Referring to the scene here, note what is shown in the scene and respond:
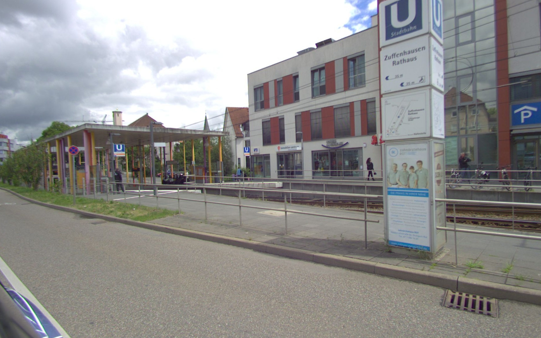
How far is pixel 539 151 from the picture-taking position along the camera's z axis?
1835cm

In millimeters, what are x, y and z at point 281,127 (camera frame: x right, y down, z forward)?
(1188, -4326, 31234)

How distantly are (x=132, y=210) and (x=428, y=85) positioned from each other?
10.5 metres

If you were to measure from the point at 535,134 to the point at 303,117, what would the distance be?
56.0ft

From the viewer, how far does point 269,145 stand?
32.7 meters

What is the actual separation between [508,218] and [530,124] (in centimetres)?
1168

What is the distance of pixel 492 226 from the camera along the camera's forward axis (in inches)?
268

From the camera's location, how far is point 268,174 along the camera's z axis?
4022 cm

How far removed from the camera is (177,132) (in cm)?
2670

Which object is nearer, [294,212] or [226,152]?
[294,212]

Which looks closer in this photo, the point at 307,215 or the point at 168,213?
the point at 307,215

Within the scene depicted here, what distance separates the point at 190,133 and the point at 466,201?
2602cm

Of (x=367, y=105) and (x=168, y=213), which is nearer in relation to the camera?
(x=168, y=213)

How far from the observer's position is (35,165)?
72.1 ft

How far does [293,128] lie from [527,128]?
17.9m

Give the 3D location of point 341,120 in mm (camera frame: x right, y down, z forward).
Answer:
(6376, -4231, 26158)

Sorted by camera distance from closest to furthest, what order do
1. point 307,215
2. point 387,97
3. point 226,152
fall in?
1. point 387,97
2. point 307,215
3. point 226,152

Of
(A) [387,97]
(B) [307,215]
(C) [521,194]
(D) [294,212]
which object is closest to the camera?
(A) [387,97]

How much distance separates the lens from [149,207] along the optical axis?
11353 mm

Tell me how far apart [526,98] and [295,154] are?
703 inches

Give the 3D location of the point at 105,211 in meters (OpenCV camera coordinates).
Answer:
(-6.57, 1.65, 11.37)

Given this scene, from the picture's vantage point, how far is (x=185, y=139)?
3323 centimetres

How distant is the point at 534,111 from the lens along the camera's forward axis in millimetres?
17661
